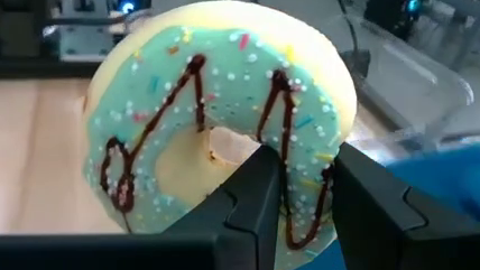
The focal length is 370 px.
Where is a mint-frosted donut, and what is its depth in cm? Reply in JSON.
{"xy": [224, 65], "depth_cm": 8.8}
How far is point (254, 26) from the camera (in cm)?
8.8
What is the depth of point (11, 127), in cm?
29.8
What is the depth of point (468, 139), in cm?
209.4
